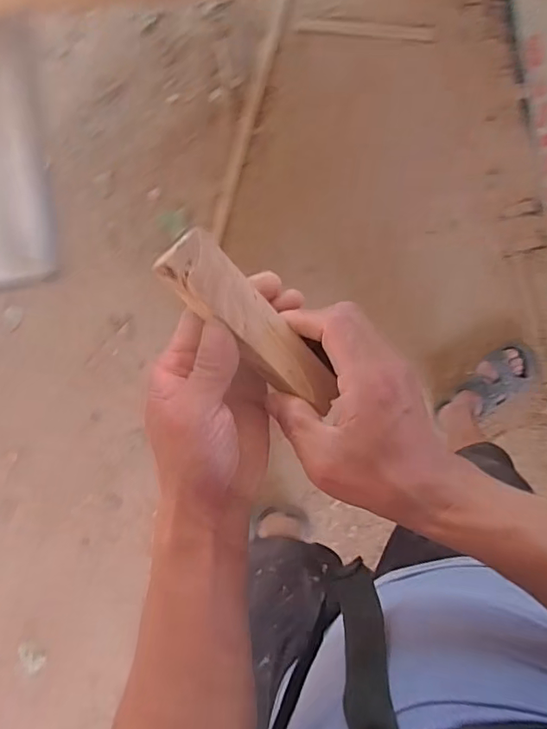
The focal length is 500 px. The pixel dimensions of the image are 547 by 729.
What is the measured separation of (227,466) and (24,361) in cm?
119.4

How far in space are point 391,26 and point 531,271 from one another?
2.224 ft

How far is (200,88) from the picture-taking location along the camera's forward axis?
127.1 centimetres

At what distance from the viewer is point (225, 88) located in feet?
4.129

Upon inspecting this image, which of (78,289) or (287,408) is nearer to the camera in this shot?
(287,408)

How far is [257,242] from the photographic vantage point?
129.2 centimetres

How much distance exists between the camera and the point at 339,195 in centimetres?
131.5

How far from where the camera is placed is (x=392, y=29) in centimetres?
121.5

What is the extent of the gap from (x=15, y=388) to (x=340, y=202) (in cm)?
98.2

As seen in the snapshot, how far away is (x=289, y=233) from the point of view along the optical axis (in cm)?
131.2

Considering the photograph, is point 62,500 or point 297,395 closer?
point 297,395

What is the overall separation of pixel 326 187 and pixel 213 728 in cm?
123.1

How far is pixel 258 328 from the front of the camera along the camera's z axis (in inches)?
12.03

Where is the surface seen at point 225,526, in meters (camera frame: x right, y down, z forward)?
(-0.029, 0.099, 0.309)

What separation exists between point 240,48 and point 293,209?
0.416 metres

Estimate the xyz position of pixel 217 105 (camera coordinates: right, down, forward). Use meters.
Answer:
(-0.143, -0.658, 1.261)

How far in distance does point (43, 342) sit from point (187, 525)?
115.4 cm

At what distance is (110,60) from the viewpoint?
4.137ft

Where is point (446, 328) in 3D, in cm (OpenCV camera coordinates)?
(44.6, -9.5, 132.2)

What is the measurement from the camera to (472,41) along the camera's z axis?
120.0 centimetres
